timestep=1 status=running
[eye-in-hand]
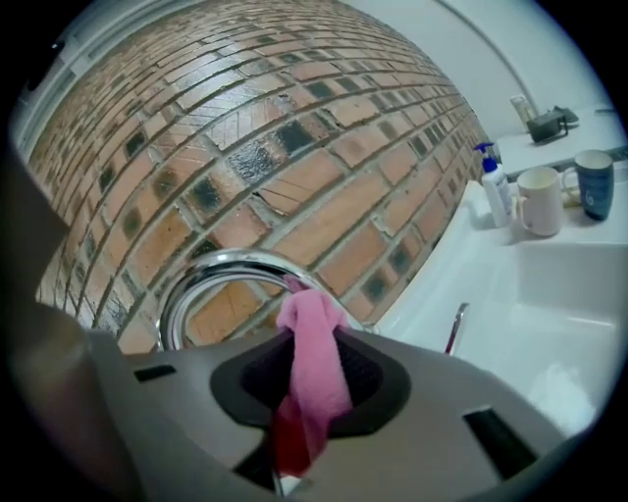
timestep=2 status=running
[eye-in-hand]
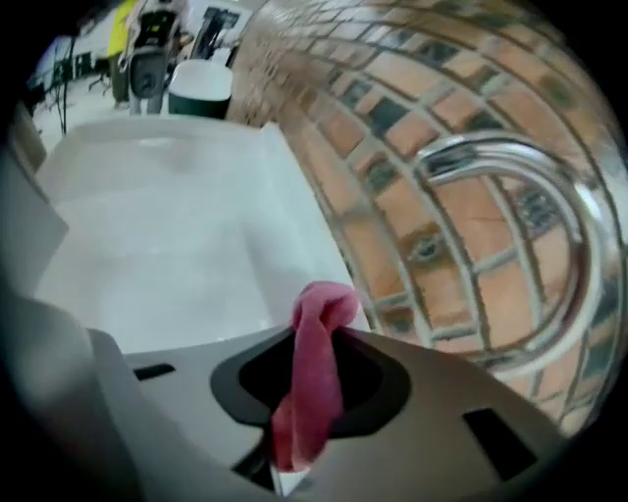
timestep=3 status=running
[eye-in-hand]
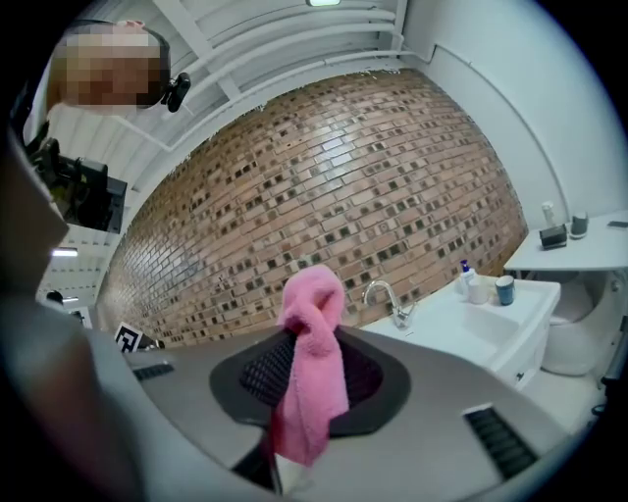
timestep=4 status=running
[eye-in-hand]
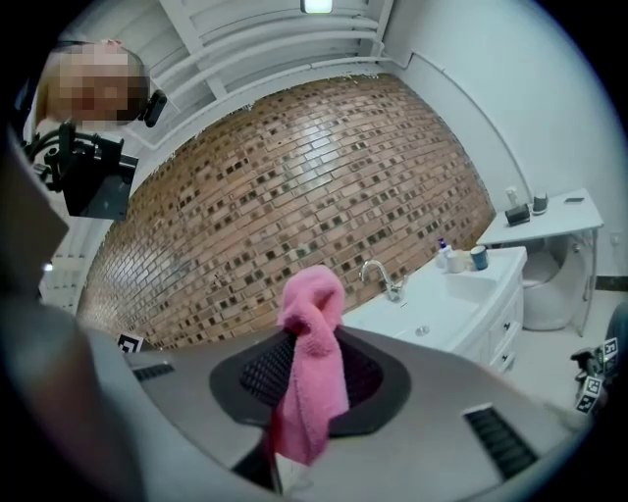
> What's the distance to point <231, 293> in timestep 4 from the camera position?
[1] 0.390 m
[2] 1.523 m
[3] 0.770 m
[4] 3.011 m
3
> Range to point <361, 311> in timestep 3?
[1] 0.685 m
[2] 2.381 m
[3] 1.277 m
1
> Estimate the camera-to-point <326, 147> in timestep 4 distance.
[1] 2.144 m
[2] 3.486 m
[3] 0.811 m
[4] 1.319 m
3
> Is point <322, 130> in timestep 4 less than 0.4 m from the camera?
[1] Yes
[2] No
2
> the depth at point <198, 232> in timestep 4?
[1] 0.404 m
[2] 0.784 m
2
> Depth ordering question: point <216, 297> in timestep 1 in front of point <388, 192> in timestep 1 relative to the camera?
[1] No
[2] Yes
2
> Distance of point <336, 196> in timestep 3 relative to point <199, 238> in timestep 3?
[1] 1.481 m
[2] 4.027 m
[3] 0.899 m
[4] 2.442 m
3
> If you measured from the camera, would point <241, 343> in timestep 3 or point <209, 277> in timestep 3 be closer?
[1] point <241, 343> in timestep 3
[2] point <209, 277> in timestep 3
1
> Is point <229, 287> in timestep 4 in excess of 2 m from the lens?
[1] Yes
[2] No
2
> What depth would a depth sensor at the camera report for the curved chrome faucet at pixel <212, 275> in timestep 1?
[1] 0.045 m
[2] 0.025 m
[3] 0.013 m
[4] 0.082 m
4
